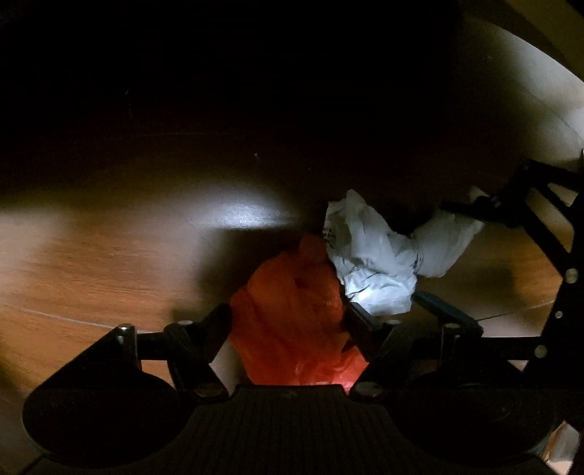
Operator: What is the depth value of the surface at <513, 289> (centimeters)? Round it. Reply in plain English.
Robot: From the lens, the surface at <513, 289> is about 22cm away.
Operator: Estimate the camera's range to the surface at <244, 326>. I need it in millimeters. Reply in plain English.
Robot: The distance between the lens and the surface at <244, 326> is 135mm.
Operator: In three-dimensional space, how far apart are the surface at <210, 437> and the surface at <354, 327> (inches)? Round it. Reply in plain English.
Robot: Measured in 3D, the distance from the surface at <210, 437> to the surface at <354, 327> is 4in.
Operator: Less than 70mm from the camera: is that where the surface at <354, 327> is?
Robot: No
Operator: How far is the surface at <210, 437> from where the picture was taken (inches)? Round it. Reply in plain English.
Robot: From the viewpoint of this photo, the surface at <210, 437> is 2in away.
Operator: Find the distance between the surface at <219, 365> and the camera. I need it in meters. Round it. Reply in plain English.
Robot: The surface at <219, 365> is at a depth of 0.18m.
